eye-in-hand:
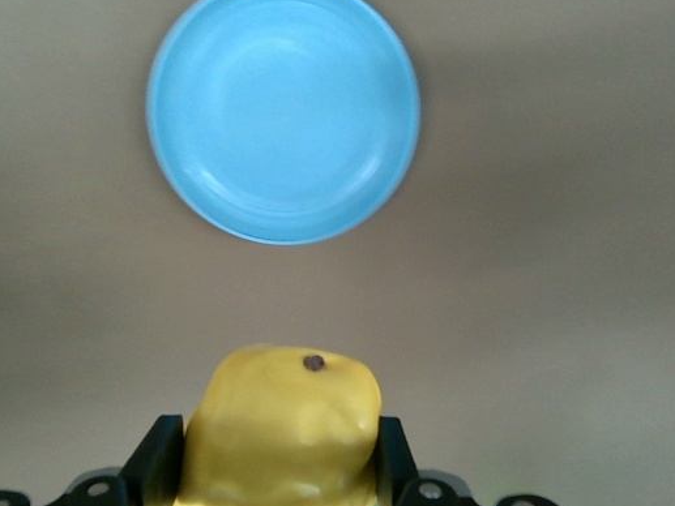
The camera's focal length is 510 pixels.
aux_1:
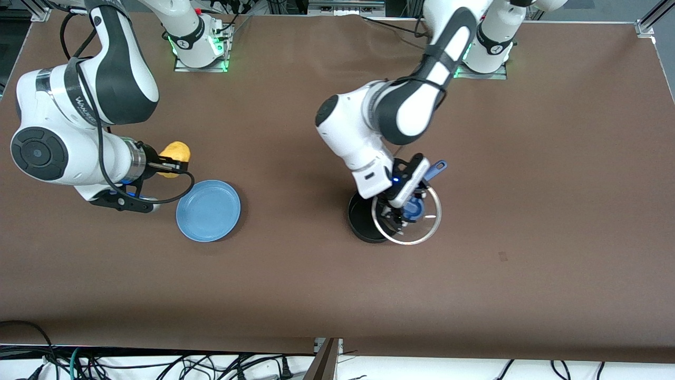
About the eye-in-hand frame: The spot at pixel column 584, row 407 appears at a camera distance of 562 millimetres.
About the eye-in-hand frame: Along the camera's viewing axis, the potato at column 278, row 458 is 138 millimetres out.
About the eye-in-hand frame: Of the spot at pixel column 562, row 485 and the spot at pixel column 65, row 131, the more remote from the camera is the spot at pixel column 562, row 485.
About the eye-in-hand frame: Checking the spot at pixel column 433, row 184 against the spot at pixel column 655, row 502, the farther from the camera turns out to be the spot at pixel column 655, row 502.
